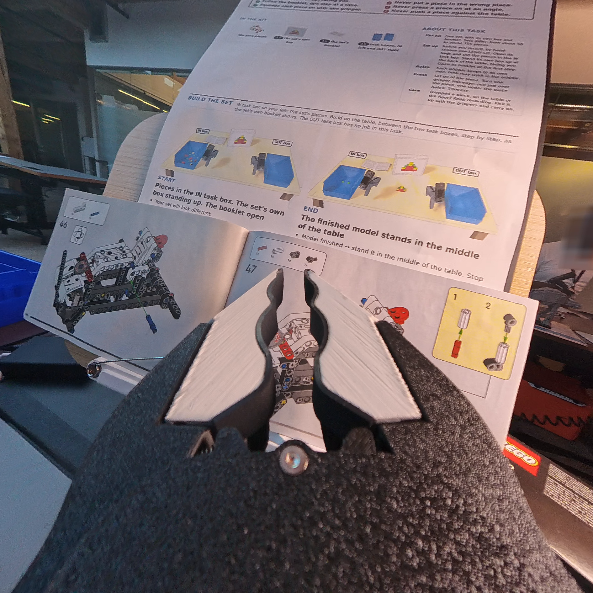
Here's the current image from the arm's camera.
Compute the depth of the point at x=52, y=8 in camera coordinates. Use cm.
That's 382.2 centimeters.

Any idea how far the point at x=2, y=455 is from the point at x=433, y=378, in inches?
I'd say 16.9 inches.

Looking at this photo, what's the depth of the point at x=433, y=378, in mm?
74 millimeters or so.

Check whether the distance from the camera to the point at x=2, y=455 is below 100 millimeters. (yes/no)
no

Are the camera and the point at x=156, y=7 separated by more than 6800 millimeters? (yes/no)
no

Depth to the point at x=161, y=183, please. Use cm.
I'd say 21.5 centimeters.

